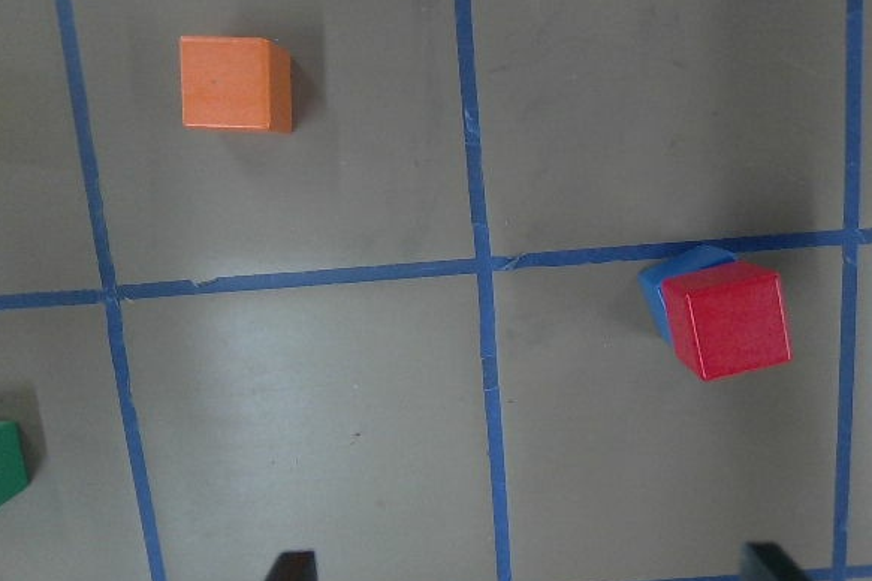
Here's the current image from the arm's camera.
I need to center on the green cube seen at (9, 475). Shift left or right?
left
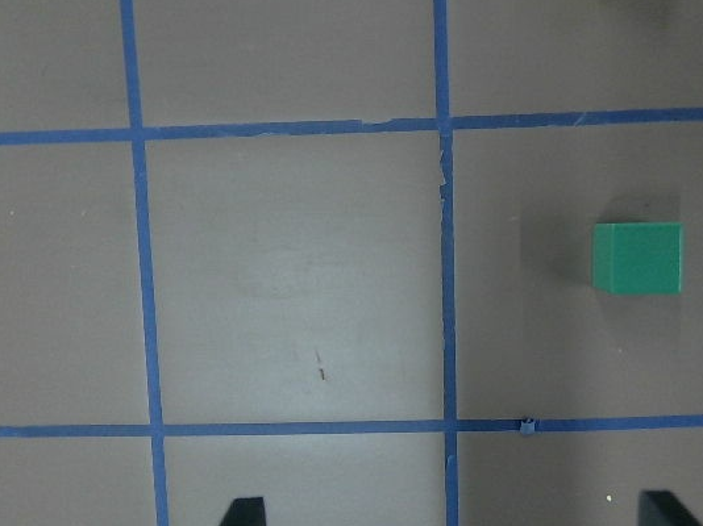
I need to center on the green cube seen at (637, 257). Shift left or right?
right
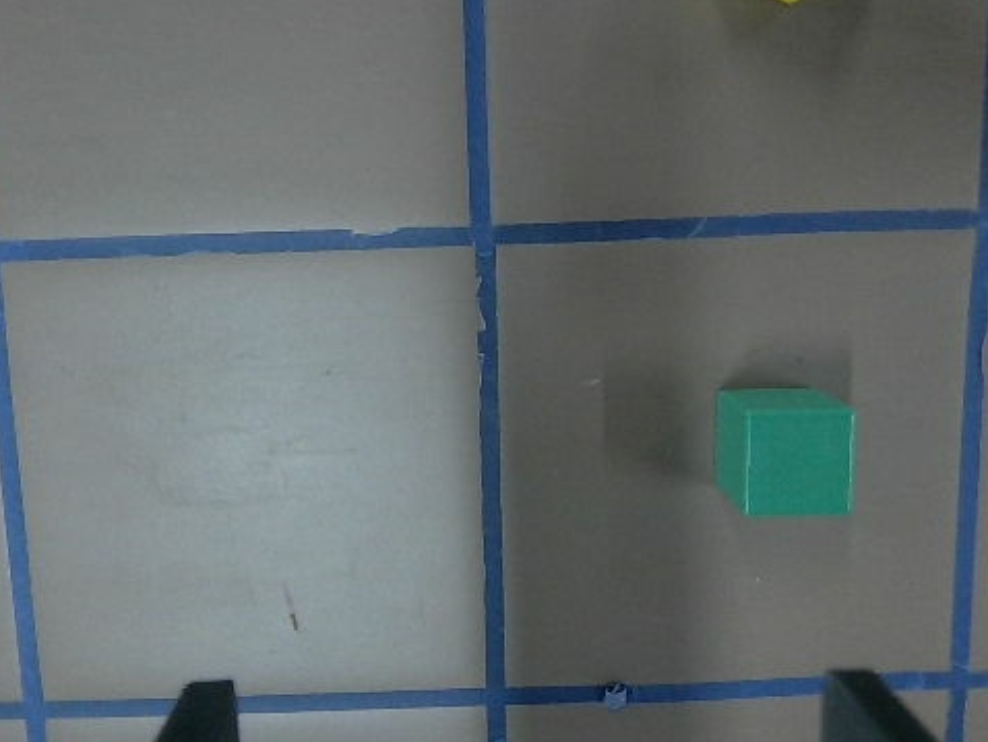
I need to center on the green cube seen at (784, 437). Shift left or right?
right
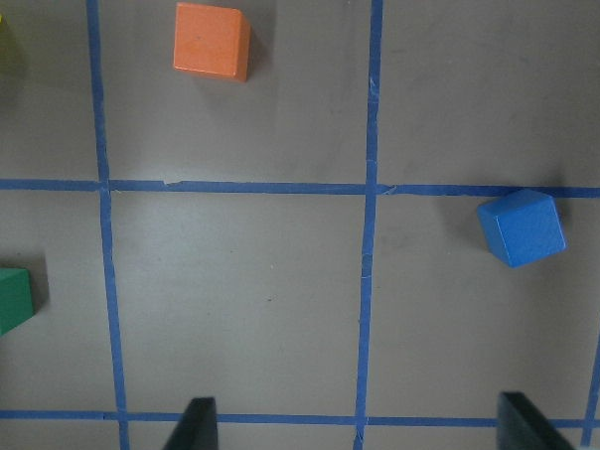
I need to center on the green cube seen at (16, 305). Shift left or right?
left
